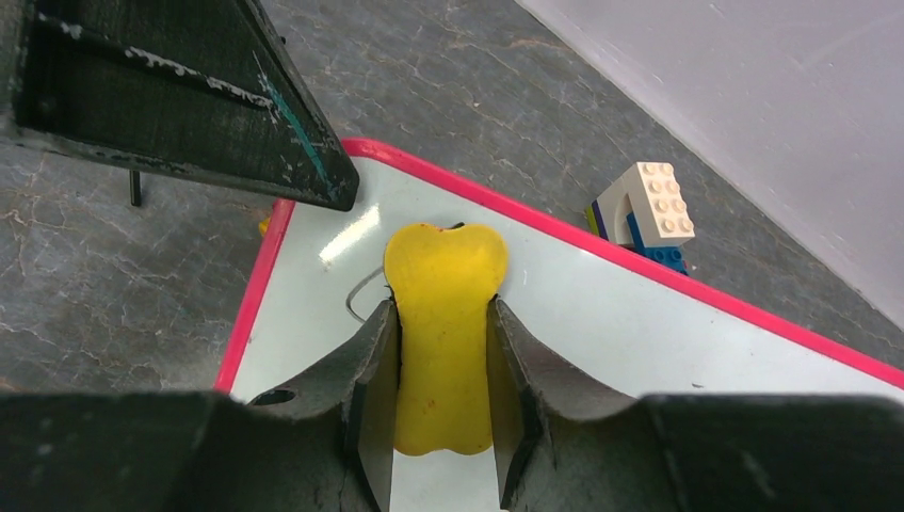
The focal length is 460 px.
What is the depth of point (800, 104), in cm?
42.1
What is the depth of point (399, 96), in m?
0.41
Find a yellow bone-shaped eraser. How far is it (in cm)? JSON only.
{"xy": [444, 264], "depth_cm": 13.8}
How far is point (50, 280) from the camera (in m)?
0.29
